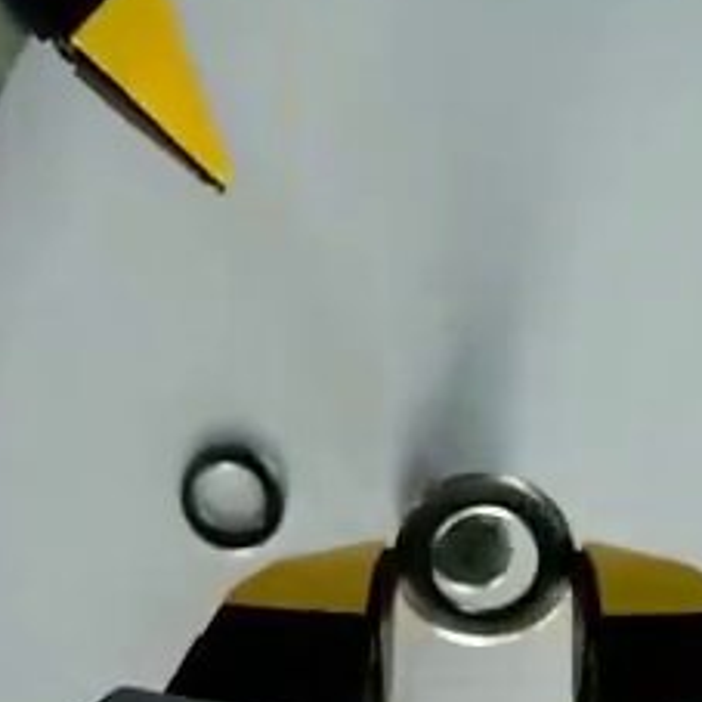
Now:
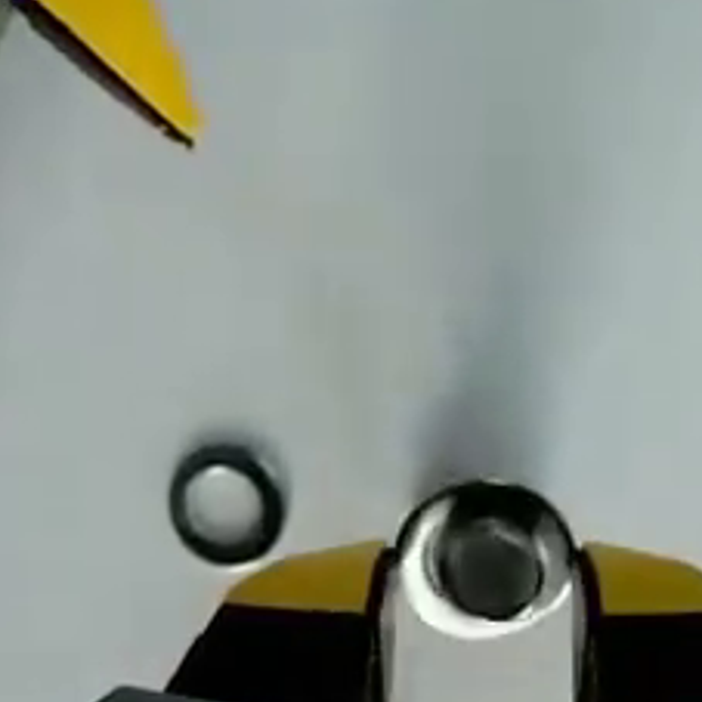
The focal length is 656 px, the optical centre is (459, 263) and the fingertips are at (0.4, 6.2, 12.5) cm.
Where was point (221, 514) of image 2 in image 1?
[227, 505]
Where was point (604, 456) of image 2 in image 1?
[583, 457]
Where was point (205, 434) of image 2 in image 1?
[211, 434]
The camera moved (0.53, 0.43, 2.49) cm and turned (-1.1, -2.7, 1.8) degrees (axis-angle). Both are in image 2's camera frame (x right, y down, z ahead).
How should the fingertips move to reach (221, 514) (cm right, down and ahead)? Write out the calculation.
Same point in image 1: (227, 505)
Lens distortion: large, but it has little effect on this depth
Without the rotation = (227, 505) rotated by (1.1, 2.7, -1.8) degrees = (270, 494)
Disparity in x = 270 - 221 = 49 px
Pixels from centre = 270 - 459 = -189 px
Depth = (focal length × move right - pixels from centre × move ahead) / disparity = (656 × 0.53 - (-189) × 2.49) / 49 = (347.68 - (-470.61)) / 49 = 818.29 / 49 = 16.7 cm
Right of the camera ≈ -6.7 cm
Down from the camera ≈ 7.1 cm
From the fingertips = (right, down, depth) - fingertips = (-6.7, 7.1, 16.7) - (0.4, 6.2, 12.5) = (-7.1, 0.9, 4.2) cm
Between the fingers? no
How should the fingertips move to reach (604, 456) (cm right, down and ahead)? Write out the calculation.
Same point in image 1: (583, 457)
Lens distortion: too large to triangulate
Estimated depth ≈ 17.6 cm
Right of the camera ≈ 4.1 cm
Down from the camera ≈ 5.4 cm
From the fingertips = (right, down, depth) - fingertips = (4.1, 5.4, 17.6) - (0.4, 6.2, 12.5) = (3.7, -0.8, 5.1) cm
Between the fingers? no
